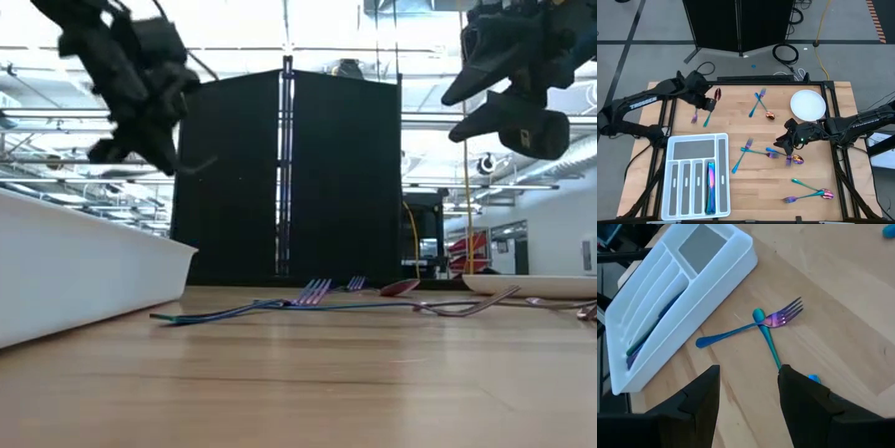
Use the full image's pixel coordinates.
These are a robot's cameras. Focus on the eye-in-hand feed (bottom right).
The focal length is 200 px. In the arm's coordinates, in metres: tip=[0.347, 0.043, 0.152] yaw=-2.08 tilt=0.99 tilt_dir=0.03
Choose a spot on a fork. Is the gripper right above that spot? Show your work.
Fork: pixel (769, 321)
Spot straight below the gripper: (827, 401)
Error right in the image ~ -0.056 m
Error up in the image ~ 0.117 m
Image right, in the arm's axes = (cos(yaw), sin(yaw)) = (cos(-2.08), sin(-2.08)) = (-0.487, -0.873)
Image up, in the arm's axes = (-sin(yaw), cos(yaw)) = (0.873, -0.487)
Move = error right * image right + error up * image up = -0.056 * (-0.487, -0.873) + 0.117 * (0.873, -0.487) = (0.129, -0.008) m
Goal = tip + move = (0.347, 0.043) + (0.129, -0.008) = (0.476, 0.035) m
Distance to move = sqrt(0.129**2 + (-0.008)**2) = 0.129 m
Lined up (within 0.02 m)? 0.129 >= 0.02, so no
